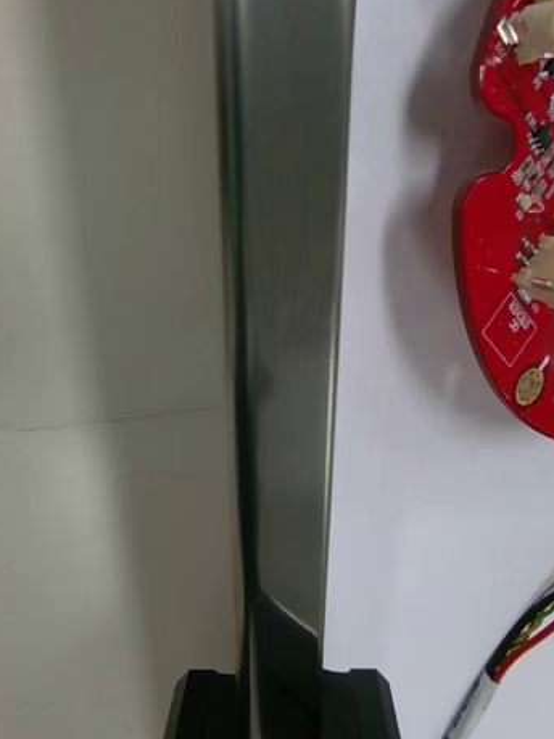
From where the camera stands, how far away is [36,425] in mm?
111

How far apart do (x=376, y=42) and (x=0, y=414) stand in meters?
0.087

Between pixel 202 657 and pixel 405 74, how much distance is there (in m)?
0.134

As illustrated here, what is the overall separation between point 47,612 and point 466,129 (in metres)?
0.126

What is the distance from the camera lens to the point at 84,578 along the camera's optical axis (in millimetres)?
130

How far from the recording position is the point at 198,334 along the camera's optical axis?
113 millimetres

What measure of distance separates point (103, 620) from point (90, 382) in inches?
2.31

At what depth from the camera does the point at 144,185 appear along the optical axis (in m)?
0.099

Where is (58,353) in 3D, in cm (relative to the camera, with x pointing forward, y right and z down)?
(10.6, -3.6, -0.3)

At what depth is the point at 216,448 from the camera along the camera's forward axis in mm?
125

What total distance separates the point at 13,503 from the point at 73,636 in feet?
0.126

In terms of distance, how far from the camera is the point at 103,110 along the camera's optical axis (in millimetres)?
92

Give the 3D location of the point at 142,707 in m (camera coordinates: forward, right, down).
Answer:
(0.153, -0.033, 0.083)

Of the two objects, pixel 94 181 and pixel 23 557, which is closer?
pixel 94 181

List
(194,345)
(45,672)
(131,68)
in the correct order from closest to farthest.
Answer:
1. (131,68)
2. (194,345)
3. (45,672)

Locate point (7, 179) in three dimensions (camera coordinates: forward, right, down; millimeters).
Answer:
(93, -39, -28)

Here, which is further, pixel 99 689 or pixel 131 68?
pixel 99 689

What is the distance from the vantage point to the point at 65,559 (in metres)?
0.127

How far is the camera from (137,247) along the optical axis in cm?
10.3

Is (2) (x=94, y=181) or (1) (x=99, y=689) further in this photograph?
(1) (x=99, y=689)

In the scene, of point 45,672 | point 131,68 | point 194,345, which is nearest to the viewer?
point 131,68

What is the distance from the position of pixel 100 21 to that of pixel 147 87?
0.010 m

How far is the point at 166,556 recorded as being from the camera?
0.441 ft
